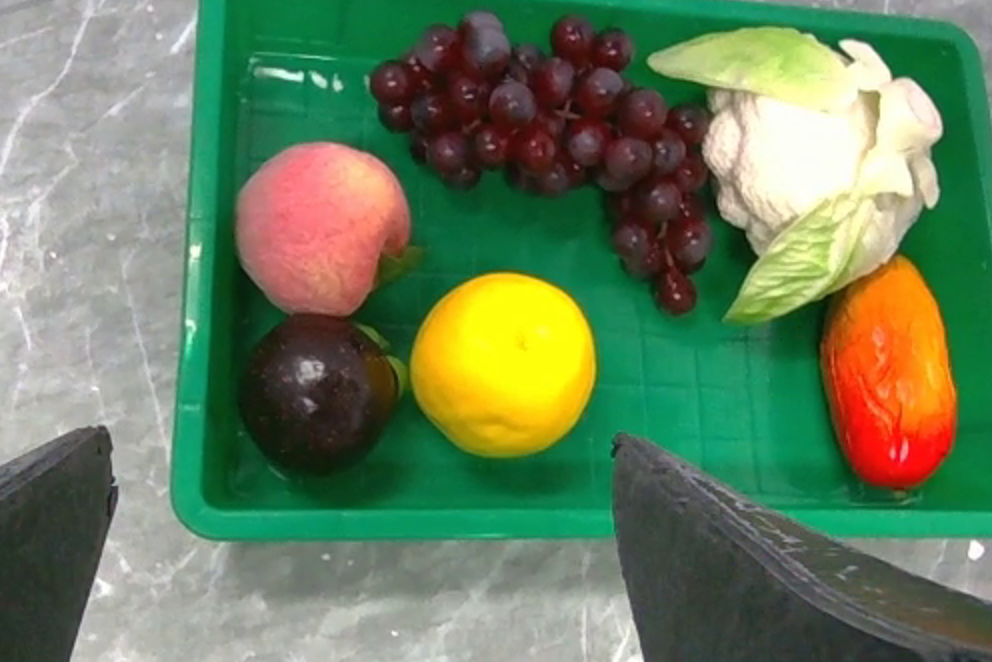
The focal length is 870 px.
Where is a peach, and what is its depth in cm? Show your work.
Location: (323, 203)
Endpoints: (259, 286), (384, 165)
Size in pixels = sqrt((384 - 259)**2 + (286 - 165)**2) = 174 px
Actual size ~ 7.0 cm
Depth = focal length * actual size / size in pixels = 870 * 7.0 / 174 = 35.0 cm
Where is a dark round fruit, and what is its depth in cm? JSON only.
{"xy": [611, 53], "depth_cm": 38.8}
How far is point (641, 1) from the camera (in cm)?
39.3
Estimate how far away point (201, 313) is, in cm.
33.1
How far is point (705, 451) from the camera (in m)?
0.415
